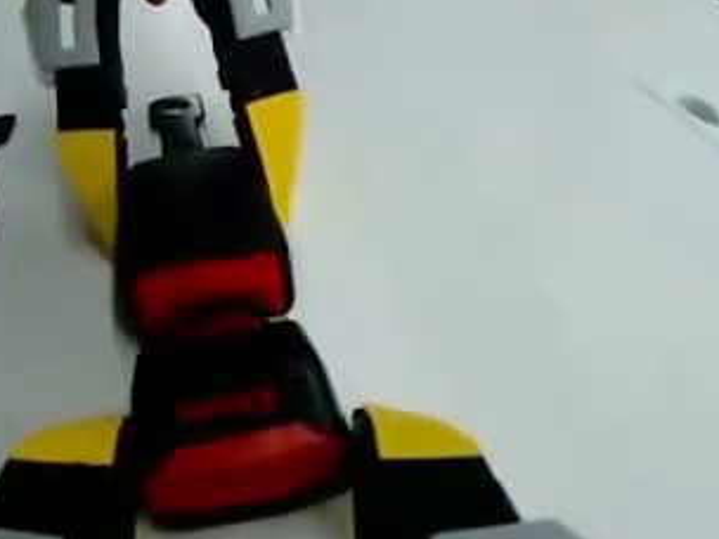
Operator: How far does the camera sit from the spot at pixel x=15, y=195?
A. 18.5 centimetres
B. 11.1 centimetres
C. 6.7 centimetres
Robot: A.
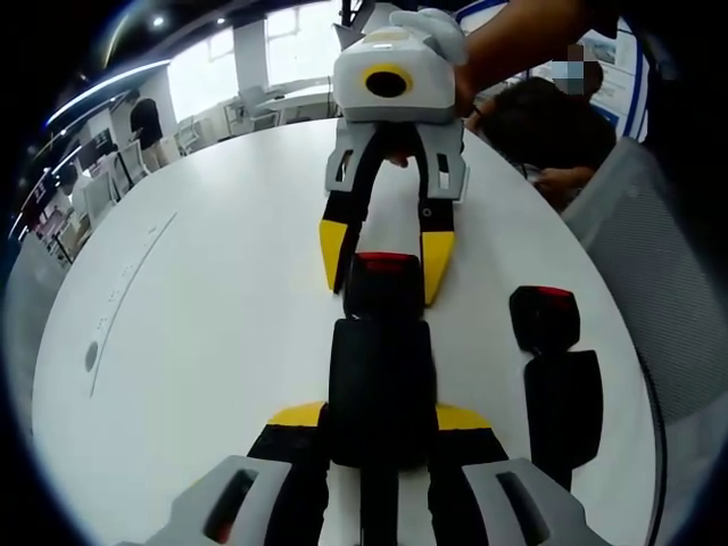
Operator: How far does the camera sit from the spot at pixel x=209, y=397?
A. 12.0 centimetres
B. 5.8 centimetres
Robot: A.
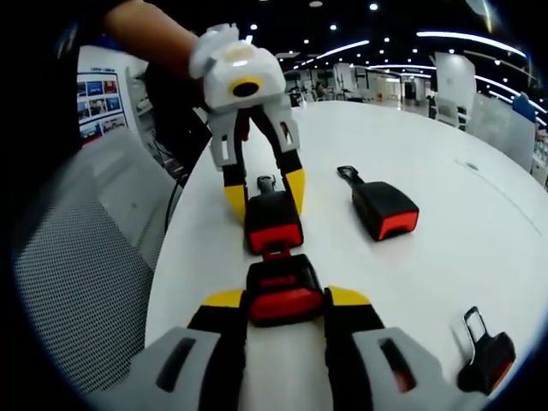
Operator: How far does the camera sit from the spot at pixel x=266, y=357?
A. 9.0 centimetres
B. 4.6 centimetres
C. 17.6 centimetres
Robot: A.
